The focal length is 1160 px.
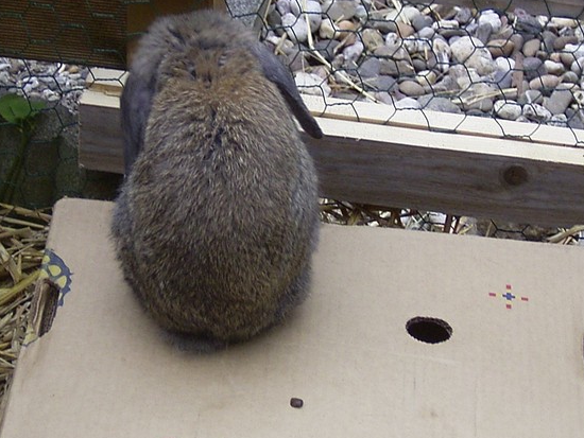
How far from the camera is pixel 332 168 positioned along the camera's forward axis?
3351 mm

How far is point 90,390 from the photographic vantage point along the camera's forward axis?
2.47 metres

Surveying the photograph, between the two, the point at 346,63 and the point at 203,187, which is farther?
the point at 346,63

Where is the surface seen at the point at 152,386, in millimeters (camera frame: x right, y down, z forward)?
(-298, 357, 2485)

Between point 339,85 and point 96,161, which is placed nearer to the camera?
point 96,161

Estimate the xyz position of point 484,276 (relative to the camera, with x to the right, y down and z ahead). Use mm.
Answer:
(457, 135, 2797)

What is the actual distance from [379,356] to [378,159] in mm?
878

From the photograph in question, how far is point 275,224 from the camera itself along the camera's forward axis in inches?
98.3

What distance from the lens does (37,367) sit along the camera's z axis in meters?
2.51

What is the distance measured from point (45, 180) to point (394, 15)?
69.6 inches

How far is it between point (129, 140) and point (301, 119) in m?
0.42

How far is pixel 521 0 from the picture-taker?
297cm

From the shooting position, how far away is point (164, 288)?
2.52 meters

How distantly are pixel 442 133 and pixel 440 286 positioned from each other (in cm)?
73

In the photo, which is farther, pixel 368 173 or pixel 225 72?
pixel 368 173

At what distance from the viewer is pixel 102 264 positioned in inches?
110

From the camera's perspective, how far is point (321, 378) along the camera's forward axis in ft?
8.30

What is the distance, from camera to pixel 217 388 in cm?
249

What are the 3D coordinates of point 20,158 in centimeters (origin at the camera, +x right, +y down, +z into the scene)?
(-85, -19, 361)

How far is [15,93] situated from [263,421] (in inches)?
63.6

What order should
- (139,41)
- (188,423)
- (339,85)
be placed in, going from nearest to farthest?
(188,423), (139,41), (339,85)

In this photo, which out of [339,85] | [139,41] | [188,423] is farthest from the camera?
[339,85]

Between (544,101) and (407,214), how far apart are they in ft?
3.05
